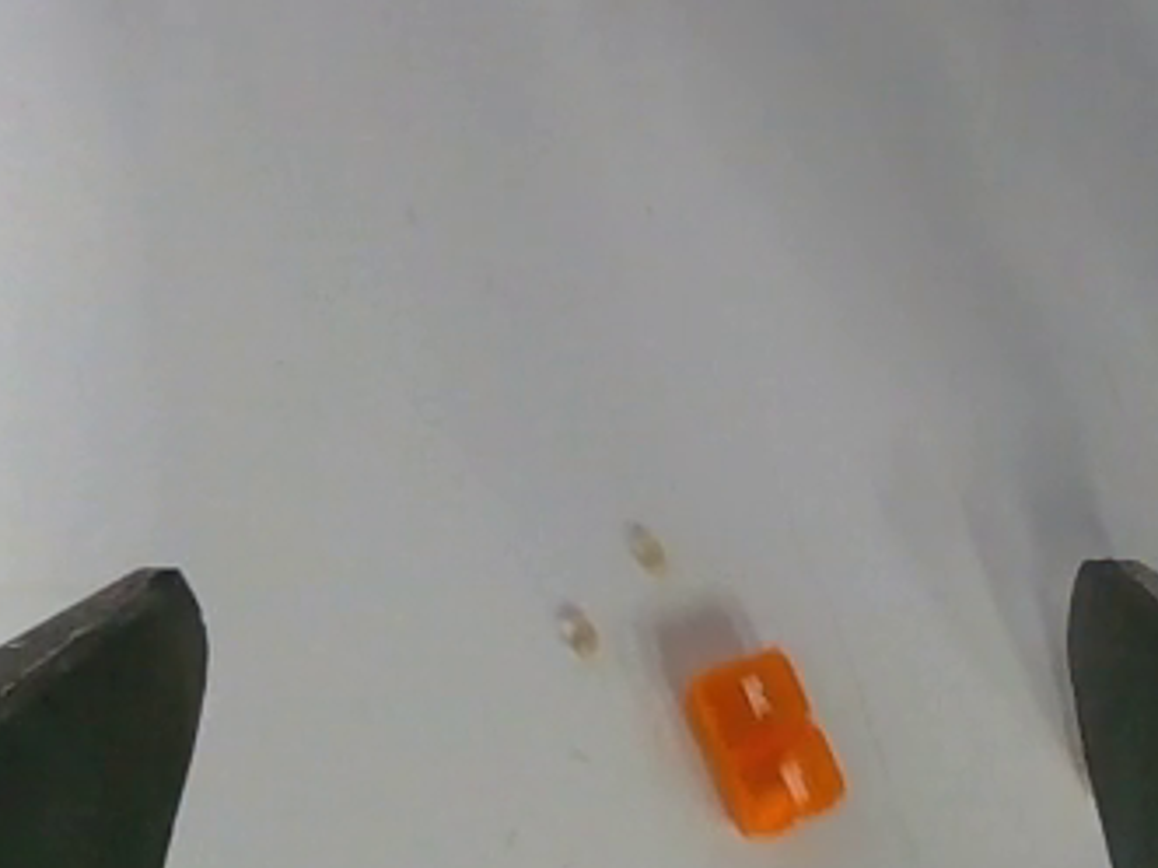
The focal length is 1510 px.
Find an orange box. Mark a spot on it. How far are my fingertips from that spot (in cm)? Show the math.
Where the fingertips would meet: at (631, 612), depth ~ 14.9 cm
Orange box: at (774, 768), depth ~ 50.4 cm
Ahead = object depth - fingertip depth = 50.4 - 14.9 = 35.5 cm
Right of the fingertips ~ 4.4 cm
Down from the fingertips ~ 9.8 cm
Distance = sqrt(ahead**2 + right**2 + down**2) = sqrt(35.5**2 + 4.4**2 + 9.8**2) = 37.1 cm
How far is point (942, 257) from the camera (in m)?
0.68
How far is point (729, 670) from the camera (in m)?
0.52
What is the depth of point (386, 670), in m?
0.48
